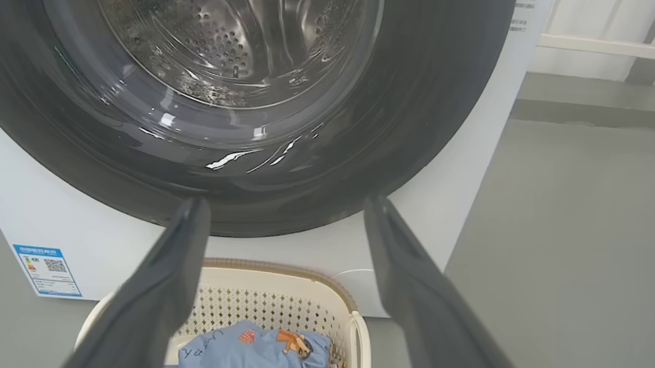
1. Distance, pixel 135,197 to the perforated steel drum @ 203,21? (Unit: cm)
19.1 centimeters.
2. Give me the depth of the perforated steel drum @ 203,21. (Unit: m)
0.360 meters.
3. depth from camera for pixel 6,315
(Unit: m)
0.542 meters.
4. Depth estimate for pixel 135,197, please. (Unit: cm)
39.2 centimeters.
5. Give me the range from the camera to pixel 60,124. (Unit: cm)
35.0 centimeters.
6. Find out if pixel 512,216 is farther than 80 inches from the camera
No.
